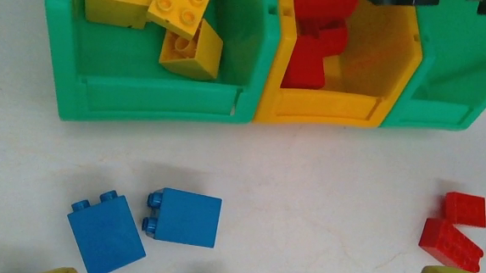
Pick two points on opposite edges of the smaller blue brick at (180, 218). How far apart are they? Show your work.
Physical size ≈ 3.1 cm
Edges: (177, 242), (185, 192)
Apparent size = √((185 - 177)² + (242 - 192)²) = 51 px
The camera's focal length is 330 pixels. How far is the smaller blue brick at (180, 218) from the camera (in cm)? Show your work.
Depth = focal length × physical size / apparent size = 330 × 3.1 / 51 = 20.1 cm
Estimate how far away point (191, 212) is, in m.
0.208
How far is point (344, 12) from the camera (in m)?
0.271
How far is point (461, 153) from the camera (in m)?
0.374
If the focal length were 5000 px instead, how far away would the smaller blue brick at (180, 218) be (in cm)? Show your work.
Depth = focal length × physical size / apparent size = 5000 × 3.1 / 51 = 303.9 cm
